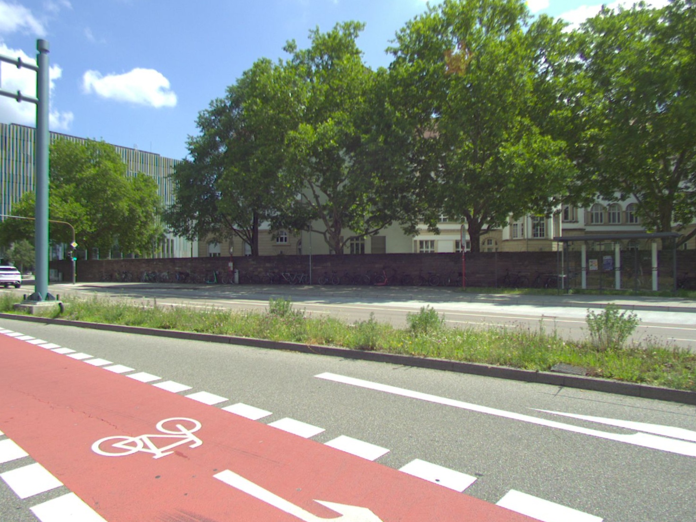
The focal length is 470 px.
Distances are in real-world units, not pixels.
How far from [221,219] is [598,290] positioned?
26.1 metres

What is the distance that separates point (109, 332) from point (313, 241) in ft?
116

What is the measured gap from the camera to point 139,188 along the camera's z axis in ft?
179

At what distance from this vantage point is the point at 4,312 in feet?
41.9

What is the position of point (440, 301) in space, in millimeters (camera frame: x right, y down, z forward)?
(4162, 1757, 21633)

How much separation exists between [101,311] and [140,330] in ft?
12.6

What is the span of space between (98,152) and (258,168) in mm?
31724

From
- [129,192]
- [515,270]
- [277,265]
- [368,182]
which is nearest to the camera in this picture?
[368,182]

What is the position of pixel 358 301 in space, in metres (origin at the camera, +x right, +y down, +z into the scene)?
(0.50, 1.90, 22.95)

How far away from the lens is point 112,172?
4983 cm

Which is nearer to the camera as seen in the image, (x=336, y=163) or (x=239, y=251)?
(x=336, y=163)

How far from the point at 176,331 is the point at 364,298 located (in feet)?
51.5

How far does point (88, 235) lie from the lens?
52.6 m

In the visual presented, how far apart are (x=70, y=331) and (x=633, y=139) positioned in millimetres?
23943

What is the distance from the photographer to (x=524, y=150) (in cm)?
2275

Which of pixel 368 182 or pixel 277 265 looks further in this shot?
pixel 277 265

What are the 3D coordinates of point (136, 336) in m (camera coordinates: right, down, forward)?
(-4.16, 1.45, 9.09)

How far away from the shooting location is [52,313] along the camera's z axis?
11705mm

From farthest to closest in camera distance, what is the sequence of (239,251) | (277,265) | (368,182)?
1. (239,251)
2. (277,265)
3. (368,182)

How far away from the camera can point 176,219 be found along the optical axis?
37.3 meters

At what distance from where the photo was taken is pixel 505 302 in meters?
19.8

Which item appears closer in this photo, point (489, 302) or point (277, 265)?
point (489, 302)

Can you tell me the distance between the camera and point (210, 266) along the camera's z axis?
3998cm
